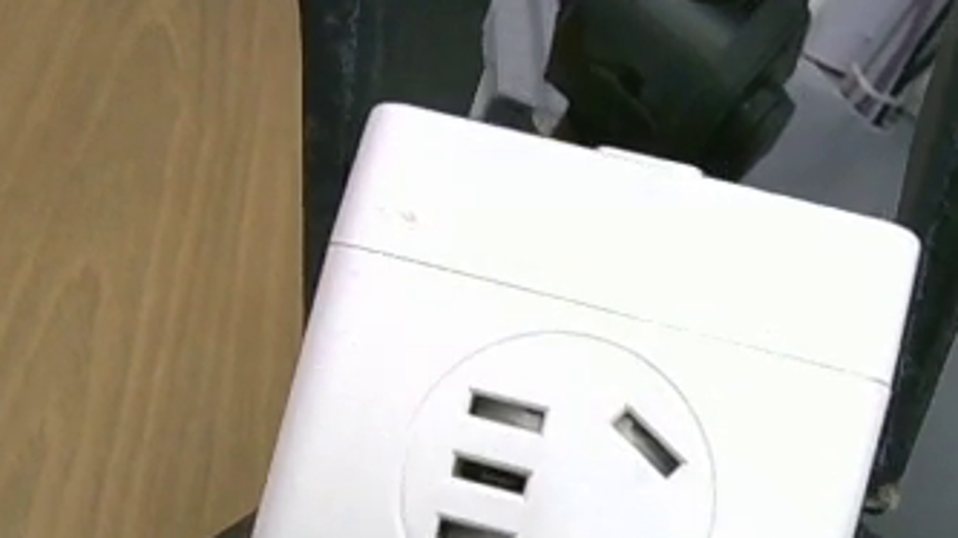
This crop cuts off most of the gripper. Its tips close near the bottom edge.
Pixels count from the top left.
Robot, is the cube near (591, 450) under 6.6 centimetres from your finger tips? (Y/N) Y
